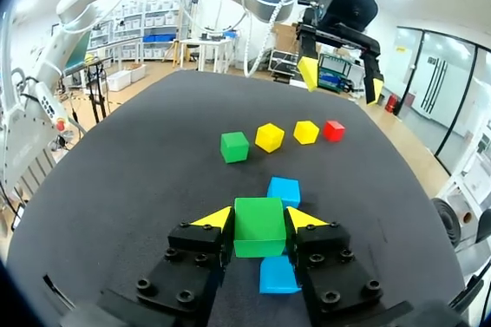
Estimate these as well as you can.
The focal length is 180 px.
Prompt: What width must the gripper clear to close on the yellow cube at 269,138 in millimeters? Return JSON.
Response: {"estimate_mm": 44}

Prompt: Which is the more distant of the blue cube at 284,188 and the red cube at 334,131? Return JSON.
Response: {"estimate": "red cube"}

